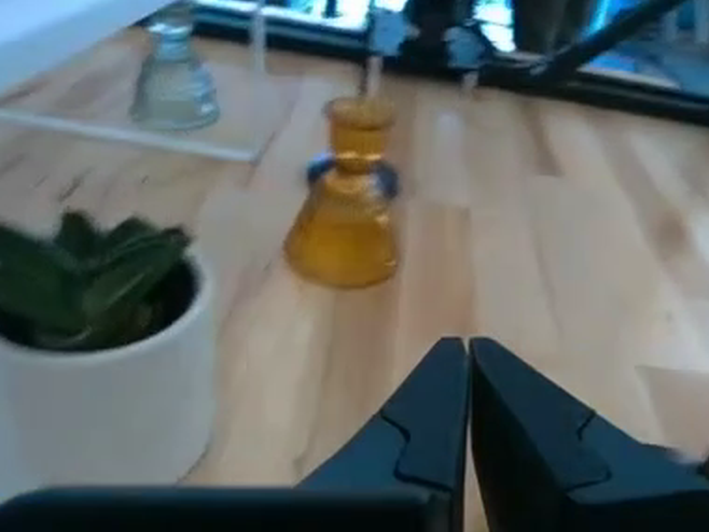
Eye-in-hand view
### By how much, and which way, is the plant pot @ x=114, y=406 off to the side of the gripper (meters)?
It's 0.104 meters to the left.

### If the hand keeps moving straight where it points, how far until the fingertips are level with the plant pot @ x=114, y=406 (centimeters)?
6.5 centimeters in the pointing direction.

